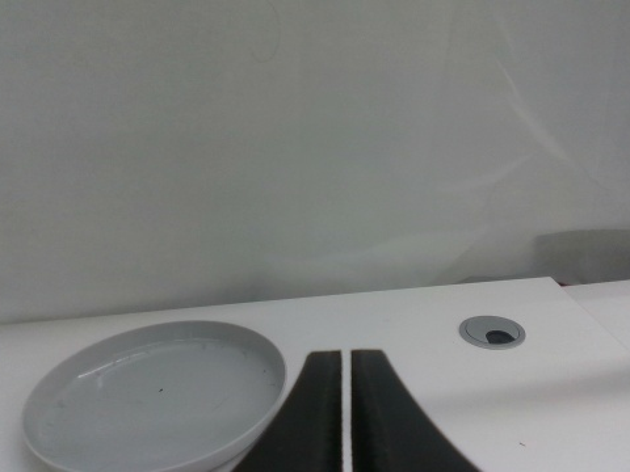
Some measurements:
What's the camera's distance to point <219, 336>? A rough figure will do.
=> It's roughly 52 cm from the lens.
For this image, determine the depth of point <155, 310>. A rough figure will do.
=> Looks like 61 cm.
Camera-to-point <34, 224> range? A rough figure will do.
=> About 56 cm from the camera.
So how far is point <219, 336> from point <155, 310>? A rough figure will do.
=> About 12 cm apart.
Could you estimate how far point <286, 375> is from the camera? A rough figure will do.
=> I'd say 47 cm.
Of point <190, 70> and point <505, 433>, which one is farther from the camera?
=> I'd go with point <190, 70>.
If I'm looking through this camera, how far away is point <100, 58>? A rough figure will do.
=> Its depth is about 52 cm.
